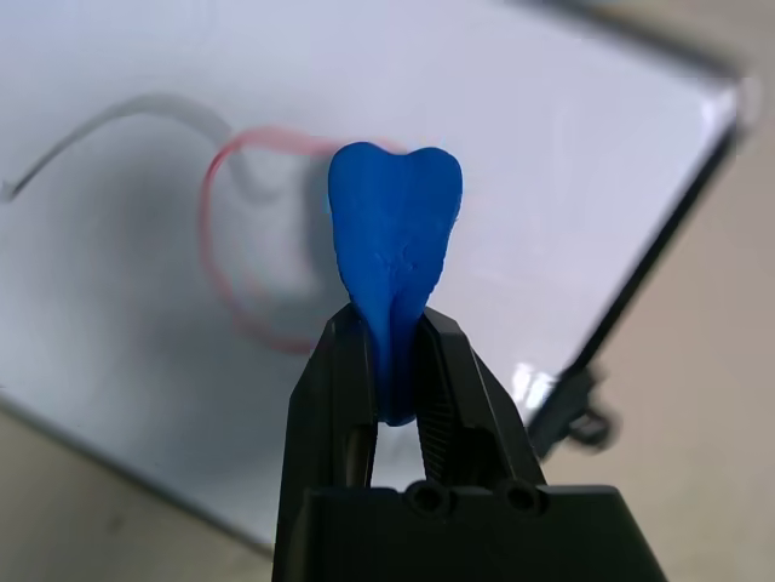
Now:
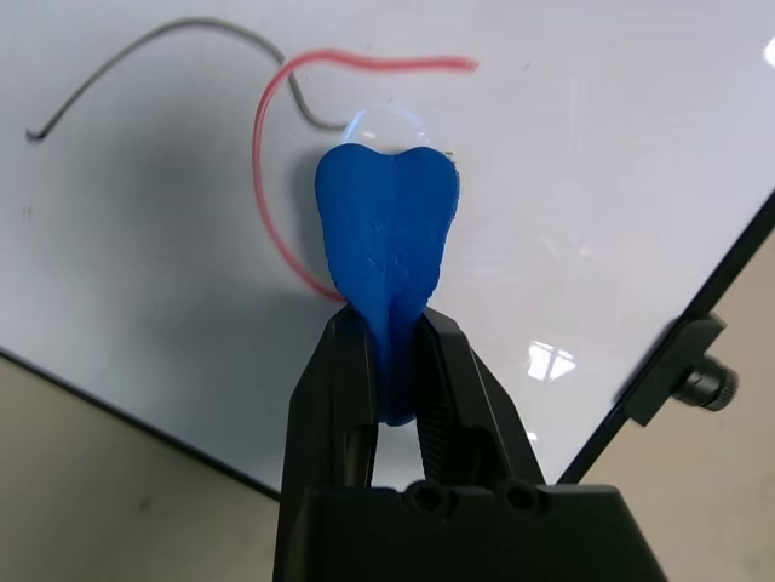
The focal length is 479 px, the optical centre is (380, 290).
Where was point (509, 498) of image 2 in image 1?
on the gripper
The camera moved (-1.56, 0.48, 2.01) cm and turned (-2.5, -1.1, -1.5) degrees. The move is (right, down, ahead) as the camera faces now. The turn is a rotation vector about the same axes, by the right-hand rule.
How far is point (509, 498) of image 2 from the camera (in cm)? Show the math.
Same point in image 1: it moves with the camera, so can't triangulate
Estimated depth ≈ 6.9 cm
